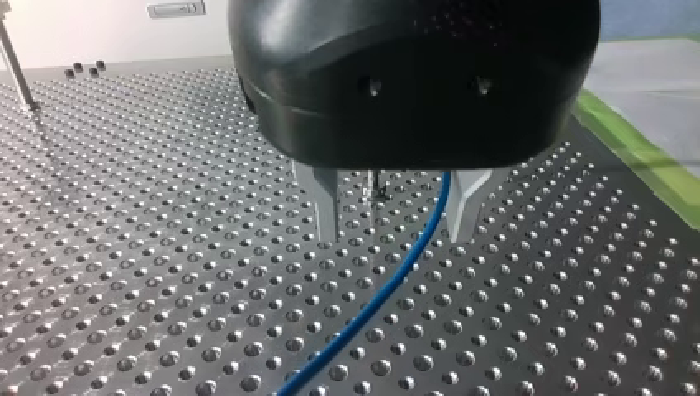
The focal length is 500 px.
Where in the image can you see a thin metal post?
[17, 73]

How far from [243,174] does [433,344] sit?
223 millimetres

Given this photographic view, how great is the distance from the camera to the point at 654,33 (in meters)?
0.816

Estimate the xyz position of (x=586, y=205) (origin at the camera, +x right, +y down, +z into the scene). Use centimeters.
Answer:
(16.1, -0.6, 35.1)

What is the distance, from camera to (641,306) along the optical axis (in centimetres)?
26.7

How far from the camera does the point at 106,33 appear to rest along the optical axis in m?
1.086

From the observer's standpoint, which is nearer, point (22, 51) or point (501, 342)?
point (501, 342)

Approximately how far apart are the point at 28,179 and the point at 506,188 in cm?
38.1

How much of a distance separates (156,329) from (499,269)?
19.4cm

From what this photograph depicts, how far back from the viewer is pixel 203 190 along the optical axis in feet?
1.257

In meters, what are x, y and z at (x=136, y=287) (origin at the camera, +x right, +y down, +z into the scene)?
(-0.127, 0.043, 0.290)

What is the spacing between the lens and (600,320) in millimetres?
256

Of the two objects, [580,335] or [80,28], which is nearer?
[580,335]

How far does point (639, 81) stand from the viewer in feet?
1.861

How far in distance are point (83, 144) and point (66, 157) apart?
0.026m

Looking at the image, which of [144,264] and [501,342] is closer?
[501,342]

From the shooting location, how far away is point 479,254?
0.305 meters

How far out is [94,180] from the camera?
0.402 m
